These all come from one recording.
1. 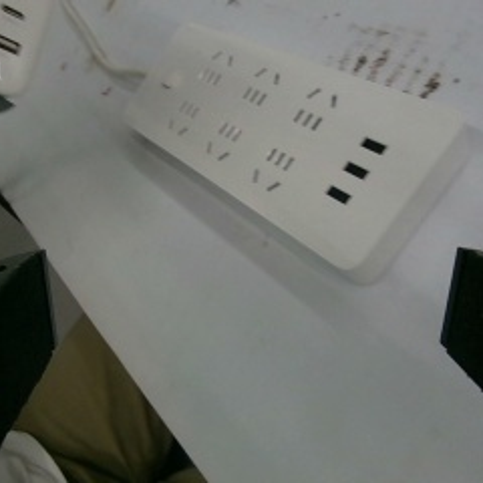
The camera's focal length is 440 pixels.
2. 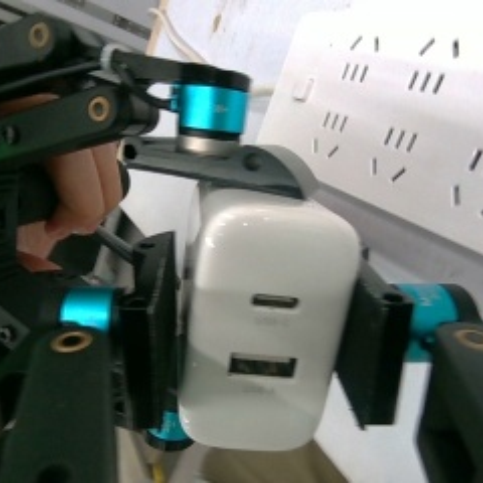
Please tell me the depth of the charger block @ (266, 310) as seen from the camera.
6.2 cm
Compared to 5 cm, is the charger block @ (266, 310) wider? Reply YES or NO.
NO
